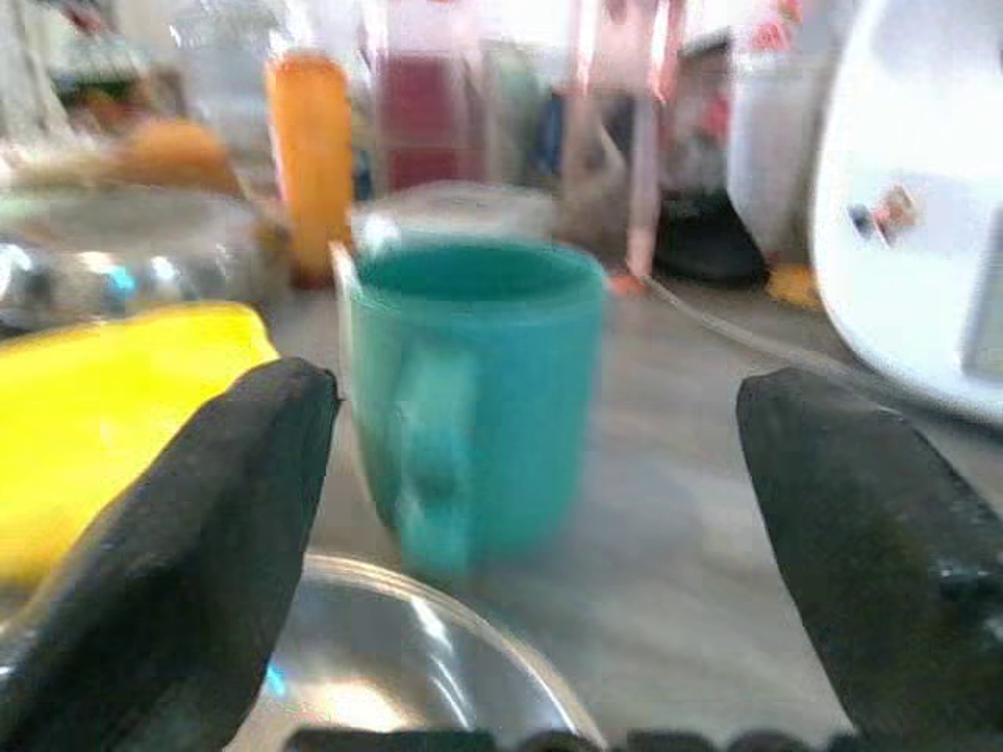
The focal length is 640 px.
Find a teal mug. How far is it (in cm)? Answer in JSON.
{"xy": [469, 394], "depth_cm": 14.3}
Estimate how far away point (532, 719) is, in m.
0.124
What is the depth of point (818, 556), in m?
0.076
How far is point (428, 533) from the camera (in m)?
0.149
